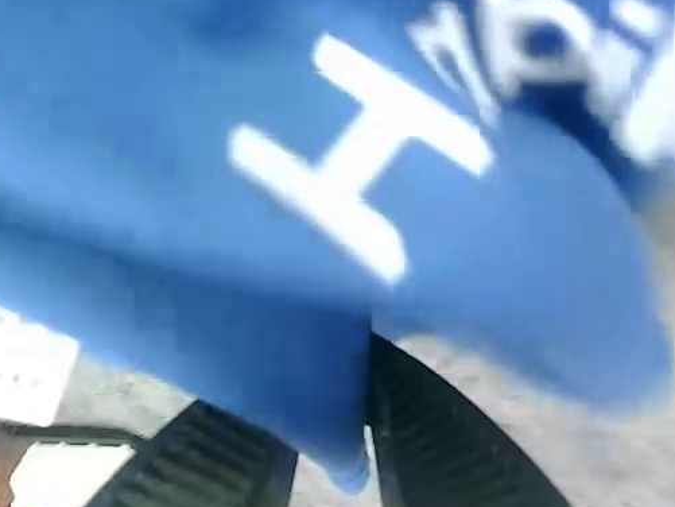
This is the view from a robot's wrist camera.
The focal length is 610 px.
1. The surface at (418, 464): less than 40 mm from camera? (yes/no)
no
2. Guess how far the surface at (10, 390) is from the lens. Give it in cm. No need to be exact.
Close to 24 cm.
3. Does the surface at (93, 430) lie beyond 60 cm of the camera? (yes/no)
no
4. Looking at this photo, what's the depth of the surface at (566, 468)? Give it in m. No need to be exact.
Around 0.20 m.
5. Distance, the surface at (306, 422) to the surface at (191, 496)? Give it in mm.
About 30 mm.
